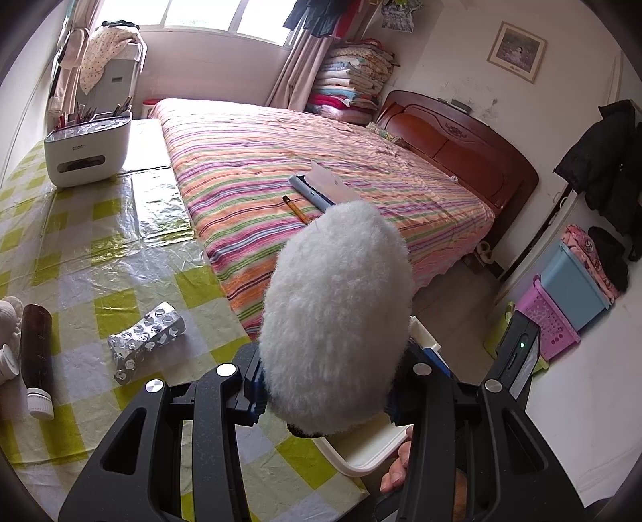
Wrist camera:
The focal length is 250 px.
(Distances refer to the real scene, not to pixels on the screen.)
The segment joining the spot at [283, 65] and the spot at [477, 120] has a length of 2.1 m.
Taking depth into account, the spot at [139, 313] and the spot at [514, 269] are 2.0 m apart.
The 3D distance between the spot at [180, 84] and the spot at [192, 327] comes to 2.6 m.
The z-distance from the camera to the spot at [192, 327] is 0.2 m.
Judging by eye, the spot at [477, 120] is 1.6 m from the camera.
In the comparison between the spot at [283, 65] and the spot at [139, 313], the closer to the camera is the spot at [139, 313].
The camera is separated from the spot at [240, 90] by 2.1 m.
